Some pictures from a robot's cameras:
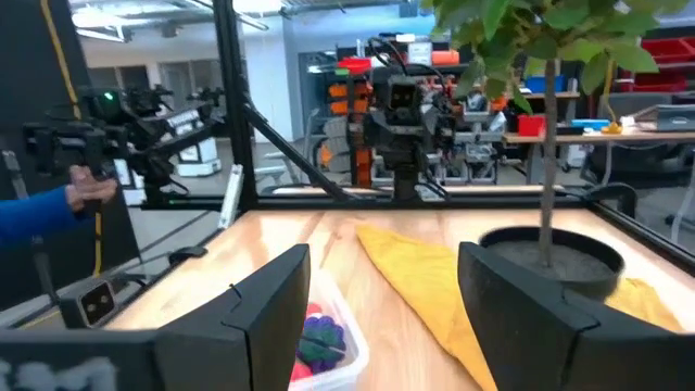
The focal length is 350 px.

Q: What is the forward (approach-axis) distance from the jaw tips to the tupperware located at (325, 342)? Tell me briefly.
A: Around 13.5 centimeters forward.
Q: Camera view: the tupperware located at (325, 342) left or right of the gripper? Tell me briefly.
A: My answer: left.
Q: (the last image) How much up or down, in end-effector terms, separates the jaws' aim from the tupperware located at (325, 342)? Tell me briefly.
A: 15.9 centimeters down in the tool frame.
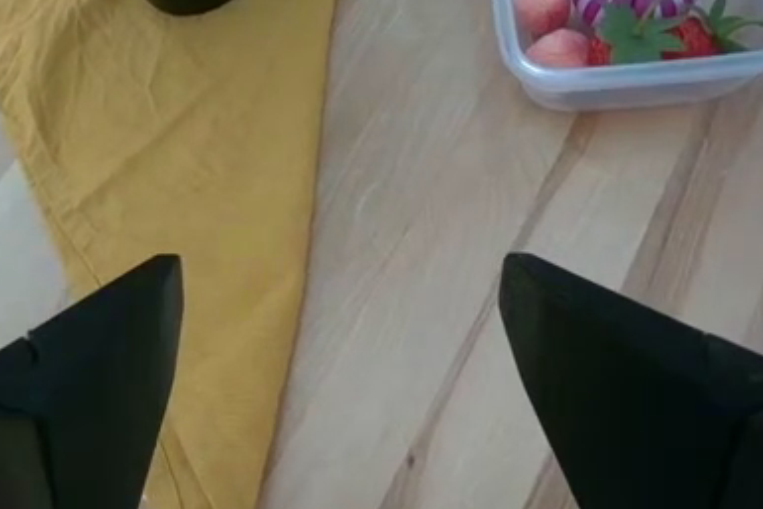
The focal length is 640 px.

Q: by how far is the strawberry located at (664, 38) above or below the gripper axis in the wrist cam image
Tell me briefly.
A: Move 1.8 centimeters up.
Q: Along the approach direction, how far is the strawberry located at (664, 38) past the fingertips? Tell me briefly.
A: 18.2 centimeters from the fingertips.
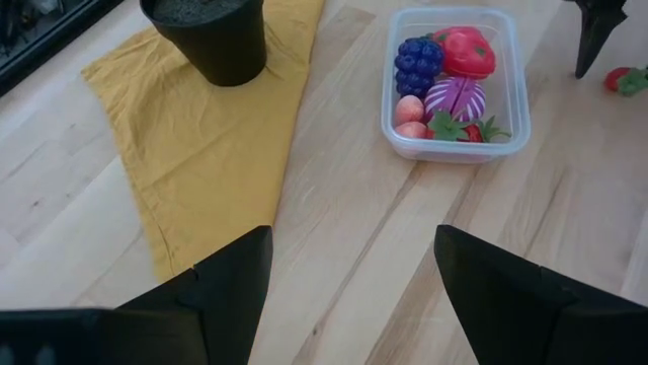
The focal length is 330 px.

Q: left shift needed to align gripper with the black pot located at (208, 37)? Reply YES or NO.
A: YES.
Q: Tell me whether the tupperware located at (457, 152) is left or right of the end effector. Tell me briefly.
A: Right, no doubt.
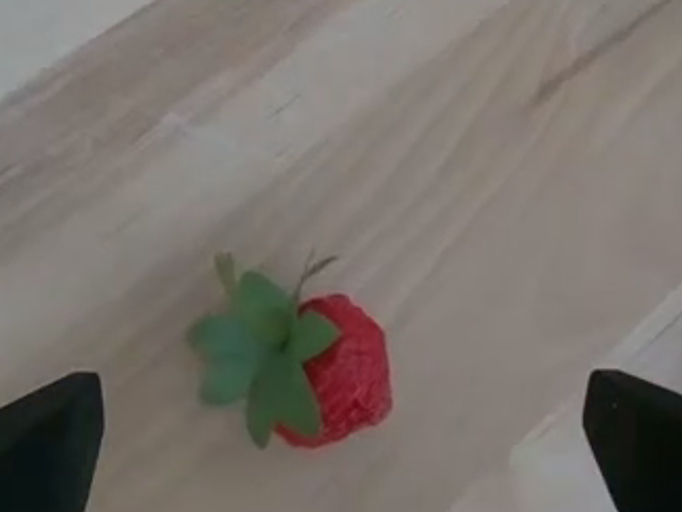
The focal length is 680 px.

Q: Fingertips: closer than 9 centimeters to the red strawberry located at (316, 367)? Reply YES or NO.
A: YES.
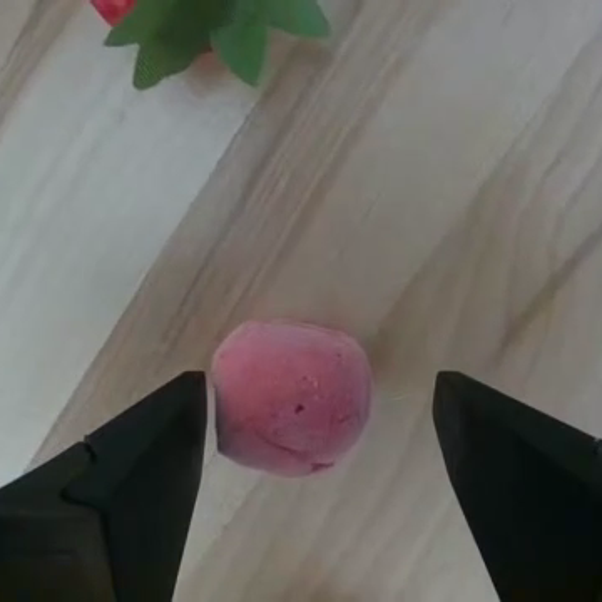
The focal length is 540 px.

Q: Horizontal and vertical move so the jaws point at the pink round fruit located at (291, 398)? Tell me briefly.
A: 0.7 centimeters to the left and 0.6 centimeters up, roughly.
